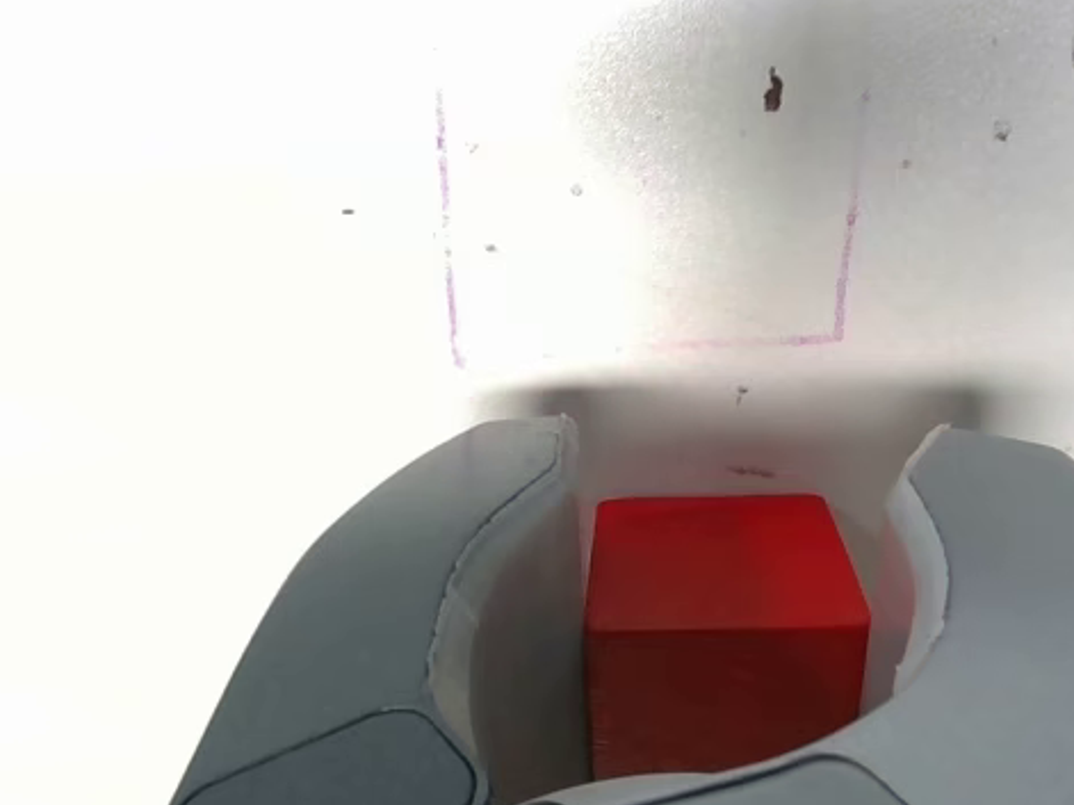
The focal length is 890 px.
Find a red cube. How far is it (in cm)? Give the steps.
Location: (723, 607)
Edges: (587, 640), (867, 627)
Apparent size = √((867 − 587)² + (640 − 627)²) = 280 px
Physical size ≈ 3.9 cm
Distance from the camera = focal length × physical size / apparent size = 890 × 3.9 / 280 = 12.4 cm
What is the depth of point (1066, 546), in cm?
8.1
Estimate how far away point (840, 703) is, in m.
0.129
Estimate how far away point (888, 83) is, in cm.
12.4
